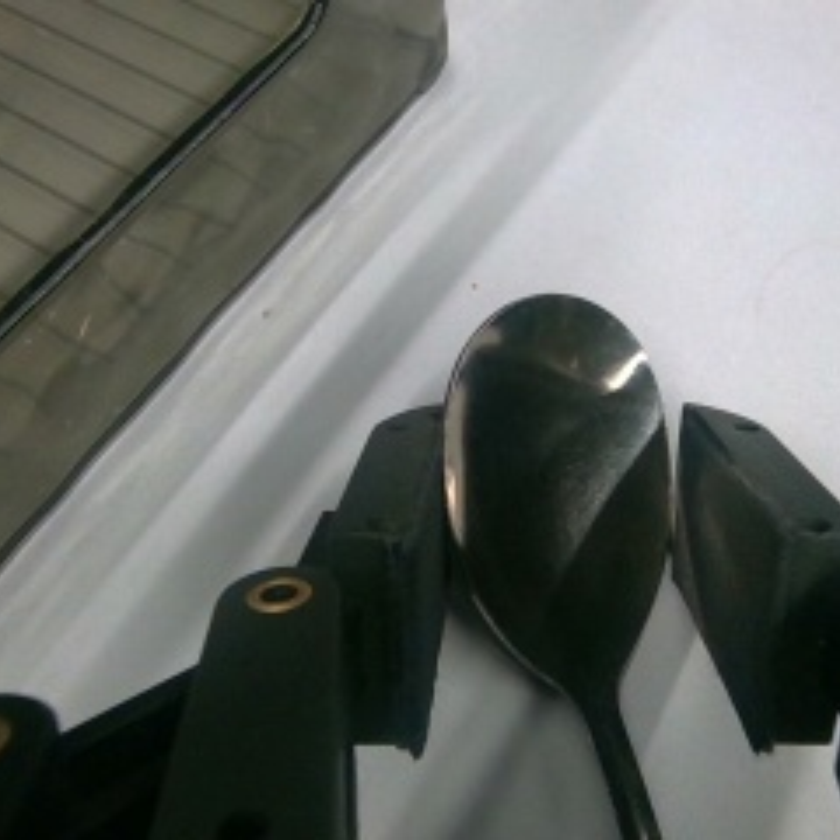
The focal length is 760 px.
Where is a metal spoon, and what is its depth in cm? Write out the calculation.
Pixel: (554, 435)
Opposite edges: (467, 567), (659, 567)
Apparent span = 659 - 467 = 192 px
Physical span ≈ 2.3 cm
Distance from the camera = focal length × physical span / apparent span = 760 × 2.3 / 192 = 9.1 cm
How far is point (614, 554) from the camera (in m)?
0.09
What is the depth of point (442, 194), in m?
0.14
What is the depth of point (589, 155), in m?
0.14
